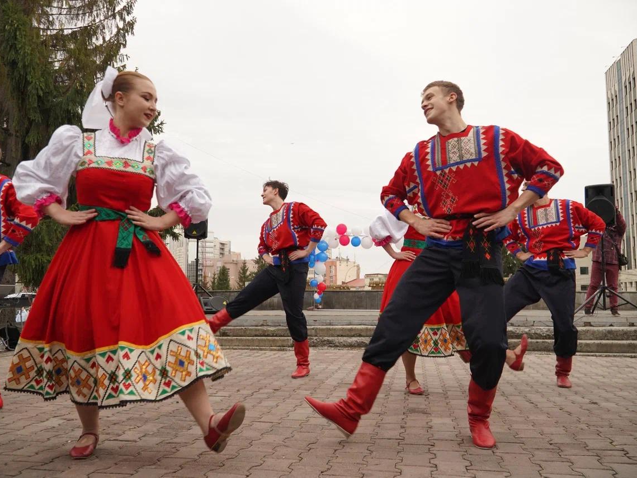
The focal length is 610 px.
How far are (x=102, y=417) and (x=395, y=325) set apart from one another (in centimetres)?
231

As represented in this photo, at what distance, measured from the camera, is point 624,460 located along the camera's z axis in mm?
3217

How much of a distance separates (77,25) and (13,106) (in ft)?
10.0

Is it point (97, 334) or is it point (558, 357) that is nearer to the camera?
point (97, 334)

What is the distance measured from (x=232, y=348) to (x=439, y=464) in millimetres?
7204

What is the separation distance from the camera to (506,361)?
5.49 meters

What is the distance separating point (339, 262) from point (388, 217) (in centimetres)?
5112

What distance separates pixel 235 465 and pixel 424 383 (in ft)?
11.5

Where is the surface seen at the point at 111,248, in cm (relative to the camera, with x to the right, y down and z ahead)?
(-107, 5, 317)

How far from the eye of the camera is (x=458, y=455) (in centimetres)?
336

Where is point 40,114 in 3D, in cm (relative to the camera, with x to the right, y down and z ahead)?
(-669, -299, 1469)

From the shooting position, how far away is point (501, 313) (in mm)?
3571

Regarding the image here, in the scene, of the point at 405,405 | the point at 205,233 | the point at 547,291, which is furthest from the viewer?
the point at 205,233

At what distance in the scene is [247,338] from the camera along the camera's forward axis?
10.4 m

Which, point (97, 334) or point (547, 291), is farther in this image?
point (547, 291)

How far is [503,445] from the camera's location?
362 centimetres

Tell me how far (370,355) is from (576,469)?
1.22 meters

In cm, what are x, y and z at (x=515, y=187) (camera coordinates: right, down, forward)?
(119, -31, 371)

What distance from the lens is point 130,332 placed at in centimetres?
300

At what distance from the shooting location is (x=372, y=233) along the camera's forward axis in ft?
19.9

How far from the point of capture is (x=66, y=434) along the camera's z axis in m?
3.88

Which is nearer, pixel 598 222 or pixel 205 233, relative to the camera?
pixel 598 222

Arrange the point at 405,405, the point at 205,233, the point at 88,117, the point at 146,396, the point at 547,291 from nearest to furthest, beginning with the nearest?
1. the point at 146,396
2. the point at 88,117
3. the point at 405,405
4. the point at 547,291
5. the point at 205,233
